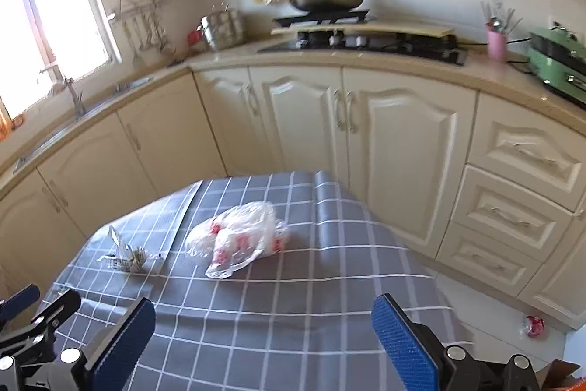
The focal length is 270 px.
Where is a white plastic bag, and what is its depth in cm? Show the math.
Location: (245, 233)
Edges: (196, 258), (276, 219)
Apparent size = √((276 - 196)² + (258 - 219)²) = 89 px
Real size ≈ 9.6 cm
Depth = focal length × real size / apparent size = 270 × 9.6 / 89 = 29.1 cm
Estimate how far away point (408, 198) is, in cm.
83.5
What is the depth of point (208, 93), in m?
1.209
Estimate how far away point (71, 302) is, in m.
0.173
